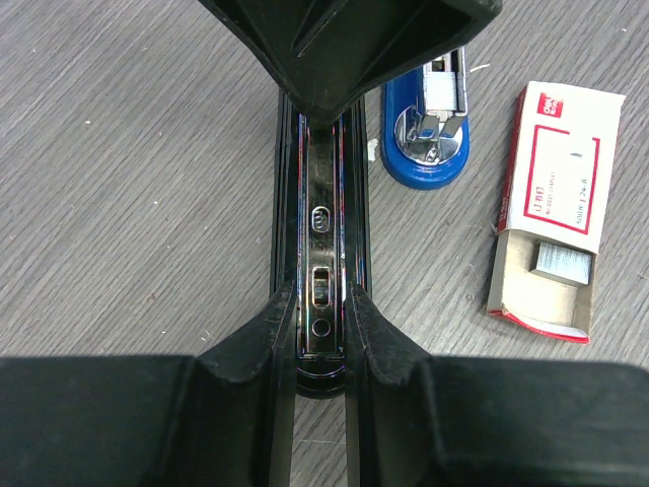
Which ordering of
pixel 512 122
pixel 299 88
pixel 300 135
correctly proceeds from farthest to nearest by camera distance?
pixel 512 122
pixel 300 135
pixel 299 88

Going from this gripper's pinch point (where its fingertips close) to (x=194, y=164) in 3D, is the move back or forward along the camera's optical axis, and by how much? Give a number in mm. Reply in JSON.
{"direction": "forward", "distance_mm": 28}

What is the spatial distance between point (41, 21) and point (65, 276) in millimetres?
130

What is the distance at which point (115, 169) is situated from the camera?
17.8 centimetres

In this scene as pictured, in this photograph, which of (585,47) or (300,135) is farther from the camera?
(585,47)

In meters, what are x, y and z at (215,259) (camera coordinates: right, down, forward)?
(-0.046, 0.006, 0.168)

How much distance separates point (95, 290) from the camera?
0.167 m

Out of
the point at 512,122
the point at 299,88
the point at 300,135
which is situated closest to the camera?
the point at 299,88

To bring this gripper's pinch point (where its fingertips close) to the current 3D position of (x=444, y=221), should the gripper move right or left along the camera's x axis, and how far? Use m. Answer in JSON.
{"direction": "right", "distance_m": 0.053}

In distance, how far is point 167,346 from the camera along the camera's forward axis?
162mm

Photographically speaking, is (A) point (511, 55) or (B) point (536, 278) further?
(A) point (511, 55)

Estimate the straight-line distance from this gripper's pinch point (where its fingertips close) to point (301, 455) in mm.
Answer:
64

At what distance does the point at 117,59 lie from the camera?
189mm

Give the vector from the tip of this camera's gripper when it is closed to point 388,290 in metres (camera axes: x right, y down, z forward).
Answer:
(0.029, 0.002, 0.014)

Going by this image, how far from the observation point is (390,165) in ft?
0.551

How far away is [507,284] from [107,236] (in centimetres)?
16.6

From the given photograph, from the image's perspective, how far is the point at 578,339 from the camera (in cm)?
14.6

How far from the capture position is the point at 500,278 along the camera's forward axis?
15.1 centimetres

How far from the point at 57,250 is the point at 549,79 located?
233 millimetres

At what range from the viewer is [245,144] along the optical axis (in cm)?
17.8

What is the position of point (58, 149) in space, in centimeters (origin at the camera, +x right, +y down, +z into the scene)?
(-12.3, -4.4, 18.1)

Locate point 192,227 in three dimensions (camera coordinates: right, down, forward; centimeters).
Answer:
(-5.7, -0.7, 17.1)

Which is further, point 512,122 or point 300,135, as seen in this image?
point 512,122

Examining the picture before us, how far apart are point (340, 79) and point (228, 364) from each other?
3.28 inches

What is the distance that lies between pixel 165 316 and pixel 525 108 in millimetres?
174

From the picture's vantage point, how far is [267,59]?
0.353ft

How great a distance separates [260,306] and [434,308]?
71 mm
